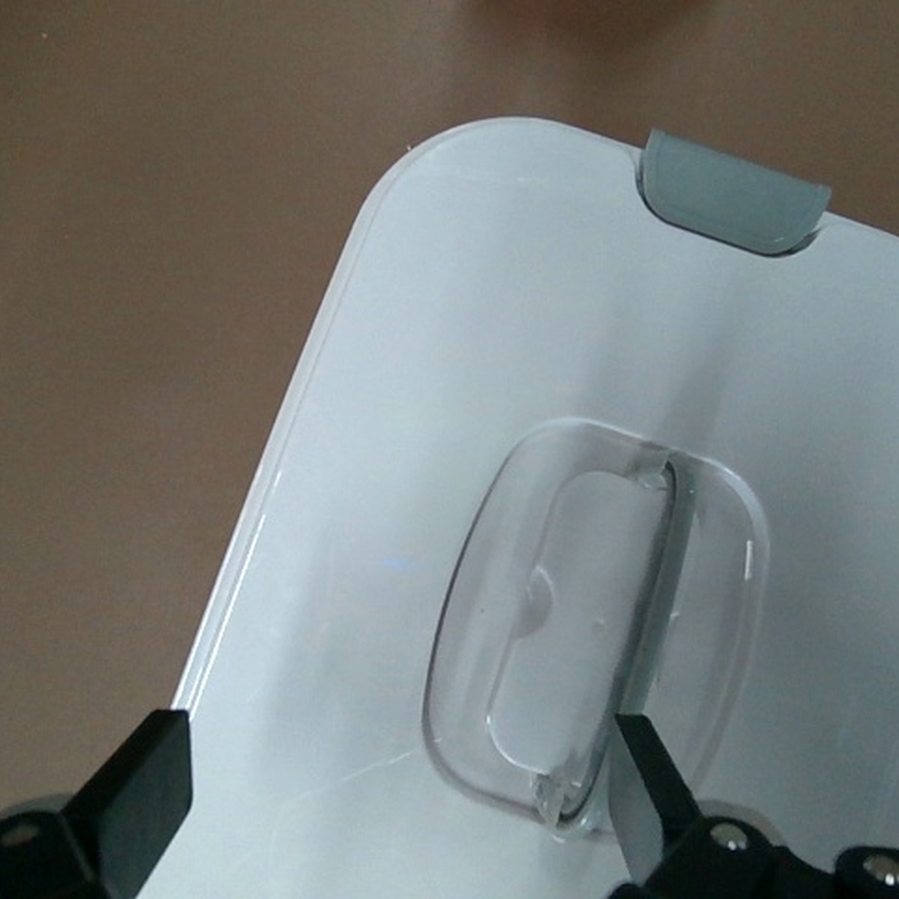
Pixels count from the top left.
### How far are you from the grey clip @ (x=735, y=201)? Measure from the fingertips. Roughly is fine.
21 cm

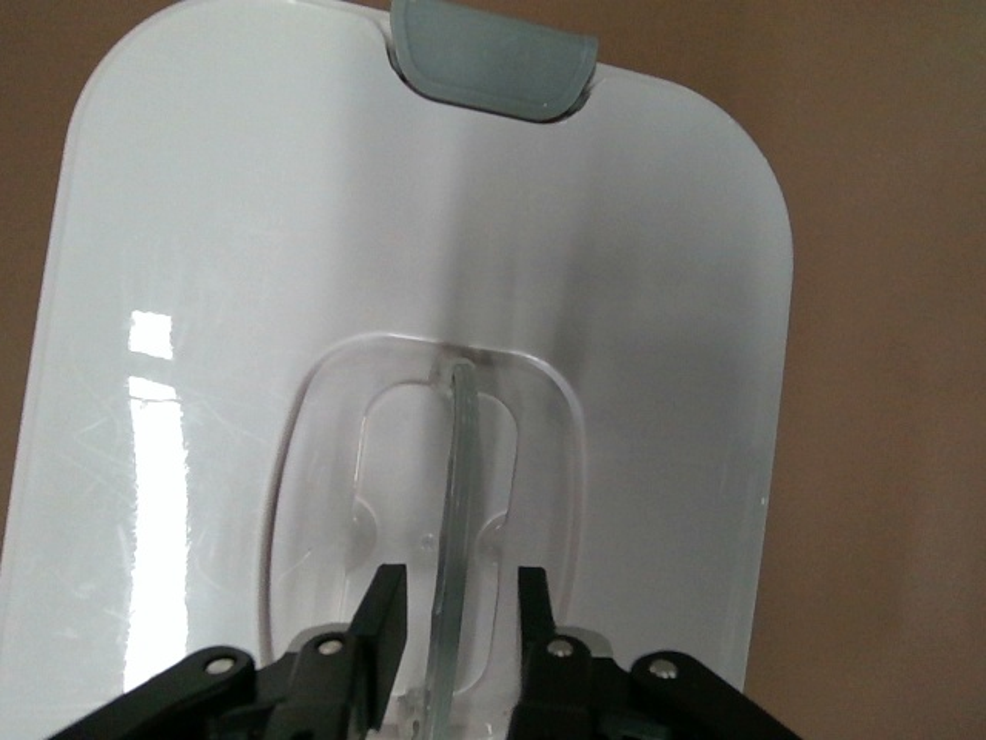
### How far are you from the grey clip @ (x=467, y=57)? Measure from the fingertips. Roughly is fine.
17 cm

